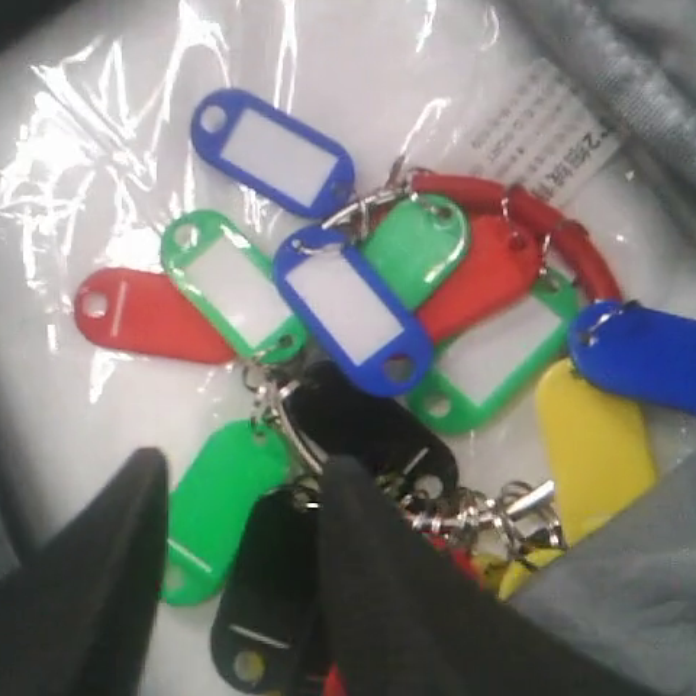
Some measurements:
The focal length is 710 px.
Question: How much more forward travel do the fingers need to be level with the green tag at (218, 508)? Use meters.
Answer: About 0.042m

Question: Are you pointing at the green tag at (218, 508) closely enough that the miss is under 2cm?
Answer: No

